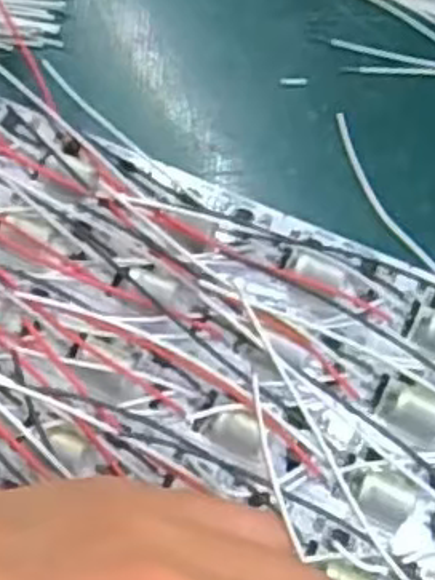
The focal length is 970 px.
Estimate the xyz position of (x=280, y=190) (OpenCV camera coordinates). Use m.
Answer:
(0.017, -0.027, 0.261)

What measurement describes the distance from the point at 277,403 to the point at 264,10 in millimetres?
134

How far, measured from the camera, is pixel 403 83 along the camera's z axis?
283 millimetres

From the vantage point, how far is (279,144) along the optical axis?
0.267 metres

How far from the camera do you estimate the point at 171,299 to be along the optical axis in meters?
0.236

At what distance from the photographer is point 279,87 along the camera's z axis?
0.280 meters

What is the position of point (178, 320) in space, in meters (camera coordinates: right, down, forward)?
(-0.010, 0.007, 0.234)

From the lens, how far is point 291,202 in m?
0.260

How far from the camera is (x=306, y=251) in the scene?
24.5 cm

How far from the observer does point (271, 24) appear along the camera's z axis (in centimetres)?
29.3

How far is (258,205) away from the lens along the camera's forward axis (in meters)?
0.256

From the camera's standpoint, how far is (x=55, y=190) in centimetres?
25.2

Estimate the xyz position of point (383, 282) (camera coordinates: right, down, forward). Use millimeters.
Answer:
(42, -2, 246)
